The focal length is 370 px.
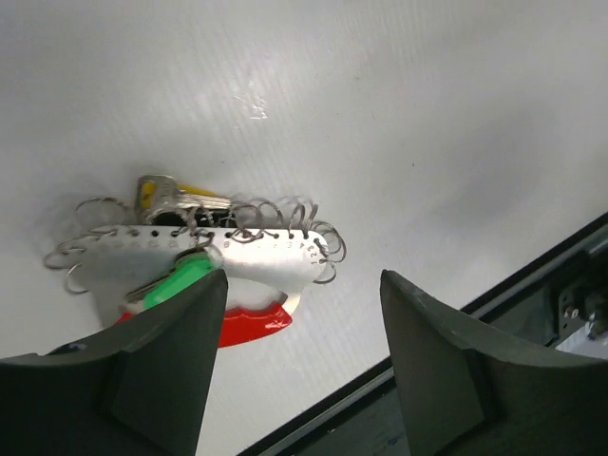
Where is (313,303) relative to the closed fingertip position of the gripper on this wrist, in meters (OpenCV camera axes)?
(0.007, 0.032, 0.115)

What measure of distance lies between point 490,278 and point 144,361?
334 millimetres

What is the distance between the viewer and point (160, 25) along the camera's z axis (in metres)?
0.17

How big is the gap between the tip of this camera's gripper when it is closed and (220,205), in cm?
8.5

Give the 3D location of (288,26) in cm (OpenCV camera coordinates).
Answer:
(-0.9, -11.0, 19.5)

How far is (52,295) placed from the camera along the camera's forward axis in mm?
192

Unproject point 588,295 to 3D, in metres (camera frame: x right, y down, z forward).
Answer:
(0.312, 0.068, 0.407)

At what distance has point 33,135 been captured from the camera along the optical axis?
16.6 centimetres

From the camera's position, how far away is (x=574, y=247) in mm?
380

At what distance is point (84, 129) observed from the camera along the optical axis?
173 millimetres

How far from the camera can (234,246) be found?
0.729 ft

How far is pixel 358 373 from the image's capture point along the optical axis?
12.22 inches

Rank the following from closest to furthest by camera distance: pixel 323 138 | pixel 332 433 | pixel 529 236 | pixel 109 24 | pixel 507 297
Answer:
pixel 109 24 < pixel 323 138 < pixel 332 433 < pixel 529 236 < pixel 507 297

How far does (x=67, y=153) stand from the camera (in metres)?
0.17

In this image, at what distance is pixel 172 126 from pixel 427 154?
170mm

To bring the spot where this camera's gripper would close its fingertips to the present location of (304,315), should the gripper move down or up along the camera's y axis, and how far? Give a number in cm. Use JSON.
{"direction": "down", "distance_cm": 4.1}

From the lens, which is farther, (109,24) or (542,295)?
(542,295)

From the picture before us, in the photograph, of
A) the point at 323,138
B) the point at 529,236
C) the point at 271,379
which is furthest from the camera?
the point at 529,236

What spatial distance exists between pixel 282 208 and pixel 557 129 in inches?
9.79

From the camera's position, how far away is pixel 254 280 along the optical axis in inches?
9.36

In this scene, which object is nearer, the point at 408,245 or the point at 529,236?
the point at 408,245

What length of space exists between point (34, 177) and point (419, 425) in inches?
7.44

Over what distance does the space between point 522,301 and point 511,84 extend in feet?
0.70

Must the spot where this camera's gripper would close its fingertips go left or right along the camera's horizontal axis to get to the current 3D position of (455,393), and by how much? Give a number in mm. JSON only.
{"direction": "right", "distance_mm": 32}

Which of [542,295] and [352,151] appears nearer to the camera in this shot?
[352,151]

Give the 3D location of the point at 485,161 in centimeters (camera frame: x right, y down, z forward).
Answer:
(13.9, -5.6, 28.7)
